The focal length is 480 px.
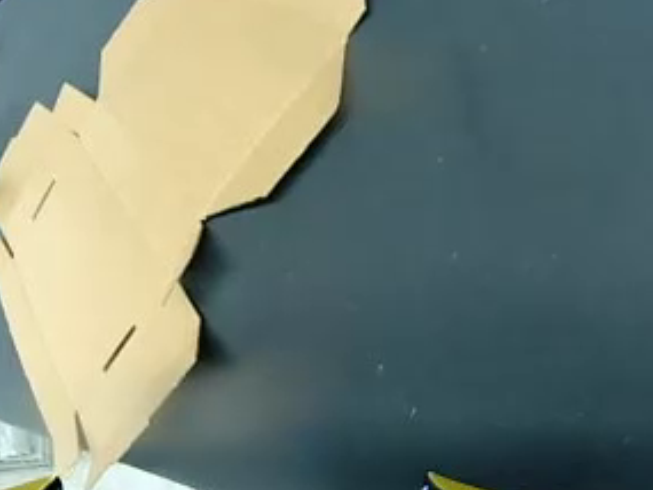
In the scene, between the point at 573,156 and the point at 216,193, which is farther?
the point at 216,193

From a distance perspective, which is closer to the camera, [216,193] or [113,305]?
[216,193]

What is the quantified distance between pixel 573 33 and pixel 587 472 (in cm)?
19.8

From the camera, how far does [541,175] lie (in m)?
0.198

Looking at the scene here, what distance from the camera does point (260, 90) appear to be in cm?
28.5

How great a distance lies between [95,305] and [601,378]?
322mm

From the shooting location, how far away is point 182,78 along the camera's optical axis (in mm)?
324

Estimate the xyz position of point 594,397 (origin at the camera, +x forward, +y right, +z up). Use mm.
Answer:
(169, 112, -56)

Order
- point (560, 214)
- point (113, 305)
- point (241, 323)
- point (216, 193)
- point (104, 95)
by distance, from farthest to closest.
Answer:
point (104, 95)
point (113, 305)
point (216, 193)
point (241, 323)
point (560, 214)

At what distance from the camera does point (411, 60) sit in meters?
0.240

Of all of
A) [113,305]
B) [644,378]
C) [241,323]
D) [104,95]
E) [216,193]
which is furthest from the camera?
[104,95]

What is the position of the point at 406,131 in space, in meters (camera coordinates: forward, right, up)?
(0.233, 0.040, 0.056)

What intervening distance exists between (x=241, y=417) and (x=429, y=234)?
0.136 meters

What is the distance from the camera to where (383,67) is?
0.809 ft

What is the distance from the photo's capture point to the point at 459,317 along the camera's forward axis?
0.203 m

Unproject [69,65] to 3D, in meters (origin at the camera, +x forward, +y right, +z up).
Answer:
(0.427, -0.254, 0.198)

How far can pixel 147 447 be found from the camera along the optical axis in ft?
0.894

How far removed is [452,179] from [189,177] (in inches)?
6.57

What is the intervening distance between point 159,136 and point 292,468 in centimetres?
23.8

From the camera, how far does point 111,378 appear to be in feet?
0.978

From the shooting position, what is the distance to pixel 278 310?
24.6 cm

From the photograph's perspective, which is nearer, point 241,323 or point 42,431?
point 241,323

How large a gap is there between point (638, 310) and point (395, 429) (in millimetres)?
120
